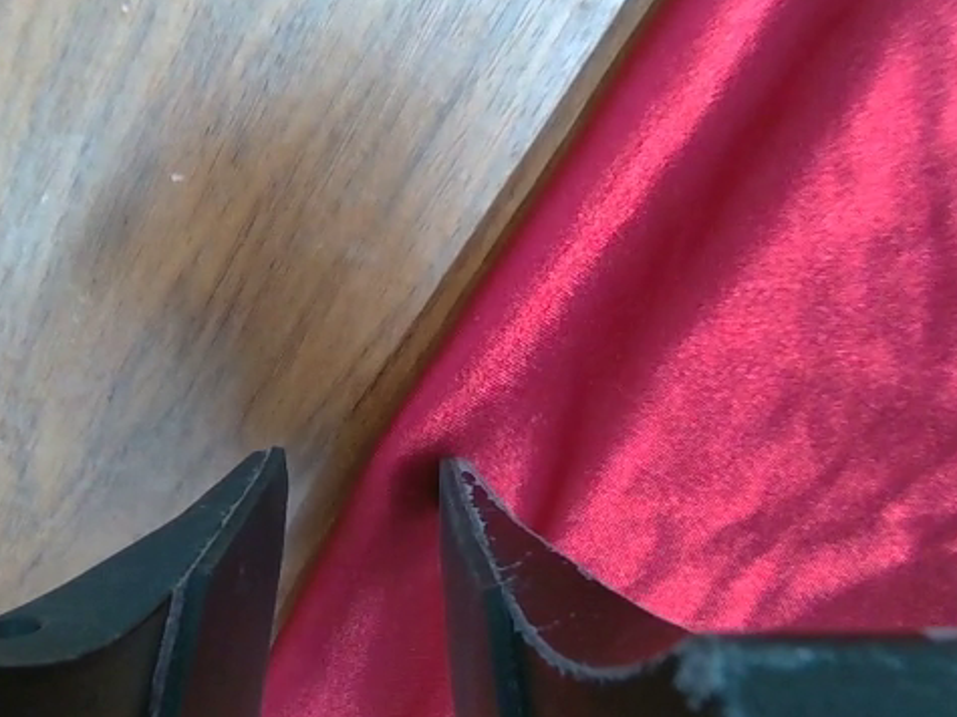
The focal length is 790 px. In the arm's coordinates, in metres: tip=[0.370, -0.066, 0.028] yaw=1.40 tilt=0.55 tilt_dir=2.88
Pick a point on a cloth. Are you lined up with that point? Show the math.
Cloth: at (738, 371)
Spot straight below the gripper: (359, 442)
Offset right in the picture ≈ 0.080 m
Offset up in the picture ≈ 0.013 m
Picture right, in the arm's axes = (cos(yaw), sin(yaw)) = (cos(1.40), sin(1.40)) = (0.170, 0.985)
Picture up, in the arm's axes = (-sin(yaw), cos(yaw)) = (-0.985, 0.170)
Move = offset right × picture right + offset up × picture up = 0.080 × (0.170, 0.985) + 0.013 × (-0.985, 0.170) = (0.001, 0.081) m
New position = tip + move = (0.370, -0.066) + (0.001, 0.081) = (0.371, 0.015) m
Length of the move = √(0.001² + 0.081²) = 0.081 m
Lined up (within 0.02 m)? 0.081 ≥ 0.02, so no
